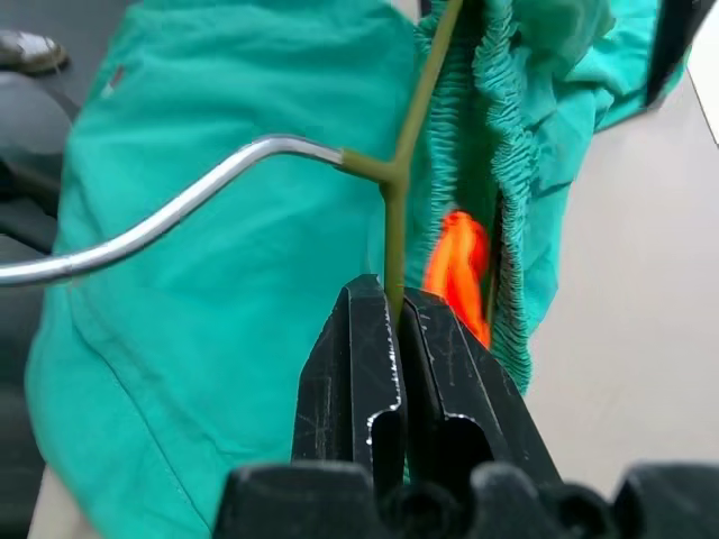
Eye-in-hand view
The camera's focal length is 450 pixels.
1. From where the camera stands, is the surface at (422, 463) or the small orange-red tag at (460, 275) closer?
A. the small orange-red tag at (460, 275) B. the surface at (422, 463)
B. the surface at (422, 463)
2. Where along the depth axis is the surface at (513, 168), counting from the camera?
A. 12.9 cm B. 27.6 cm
A. 12.9 cm
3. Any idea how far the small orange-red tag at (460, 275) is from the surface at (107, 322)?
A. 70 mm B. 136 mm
B. 136 mm
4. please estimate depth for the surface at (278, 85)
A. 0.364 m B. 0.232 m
B. 0.232 m
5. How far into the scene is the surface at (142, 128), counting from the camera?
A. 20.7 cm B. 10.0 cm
A. 20.7 cm
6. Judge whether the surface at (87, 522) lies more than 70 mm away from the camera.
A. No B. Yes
B. Yes
